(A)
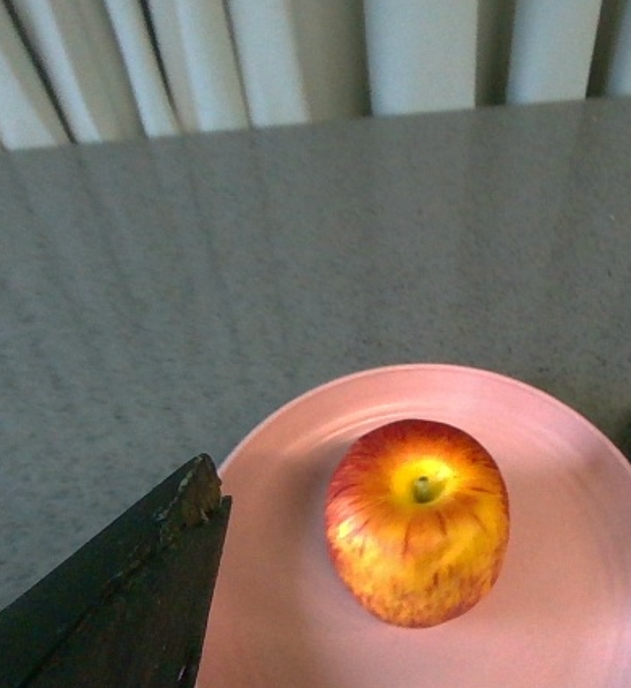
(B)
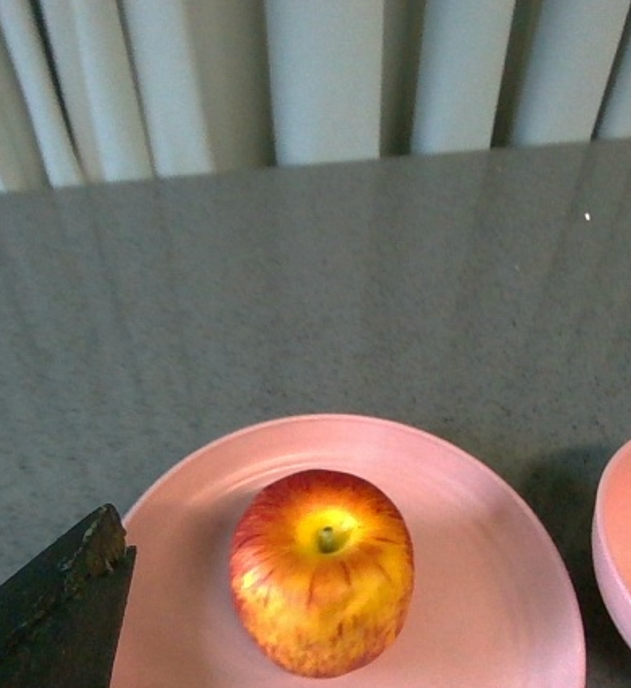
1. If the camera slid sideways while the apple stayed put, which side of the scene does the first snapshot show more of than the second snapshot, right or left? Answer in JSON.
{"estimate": "left"}
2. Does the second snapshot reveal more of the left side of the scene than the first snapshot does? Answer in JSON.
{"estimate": "no"}
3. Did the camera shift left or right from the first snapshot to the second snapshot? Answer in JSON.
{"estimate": "right"}
